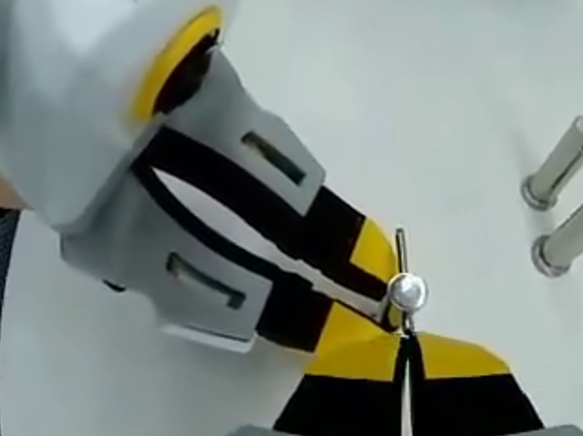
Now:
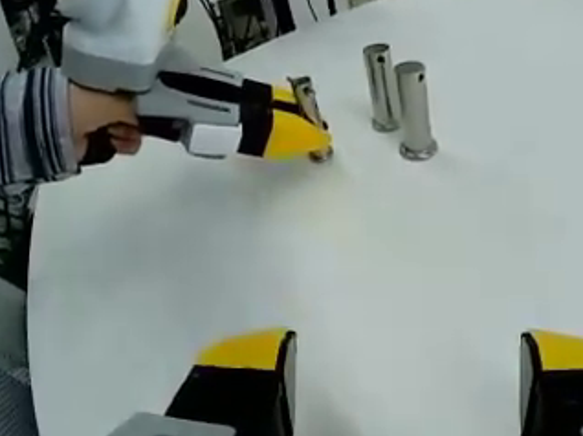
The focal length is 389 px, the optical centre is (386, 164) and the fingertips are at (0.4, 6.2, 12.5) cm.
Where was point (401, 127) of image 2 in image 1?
[553, 223]
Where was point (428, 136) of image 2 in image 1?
[570, 259]
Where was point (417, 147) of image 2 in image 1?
[551, 260]
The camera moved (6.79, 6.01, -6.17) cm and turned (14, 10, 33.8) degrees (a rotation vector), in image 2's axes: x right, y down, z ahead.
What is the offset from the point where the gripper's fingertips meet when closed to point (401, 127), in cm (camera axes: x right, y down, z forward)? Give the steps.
In image 1: (553, 223)
Lens distortion: too large to triangulate
Estimated depth ≈ 26.2 cm
Right of the camera = (x - centre x) · depth / focal length = (401 - 386) · 26.2 / 389 = 1.0 cm
Down from the camera = (y - centre y) · depth / focal length = (127 - 164) · 26.2 / 389 = -2.5 cm
From the fingertips = (right, down, depth) - fingertips = (1.0, -2.5, 26.2) - (0.4, 6.2, 12.5) = (0.6, -8.7, 13.7) cm
If I closed now, would that point be between the fingertips? no
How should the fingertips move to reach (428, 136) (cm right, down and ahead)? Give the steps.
In image 1: (570, 259)
Lens distortion: too large to triangulate
Estimated depth ≈ 26.0 cm
Right of the camera = (x - centre x) · depth / focal length = (428 - 386) · 26.0 / 389 = 2.8 cm
Down from the camera = (y - centre y) · depth / focal length = (136 - 164) · 26.0 / 389 = -1.9 cm
From the fingertips = (right, down, depth) - fingertips = (2.8, -1.9, 26.0) - (0.4, 6.2, 12.5) = (2.4, -8.1, 13.5) cm
If I closed now, would that point be between the fingertips? no
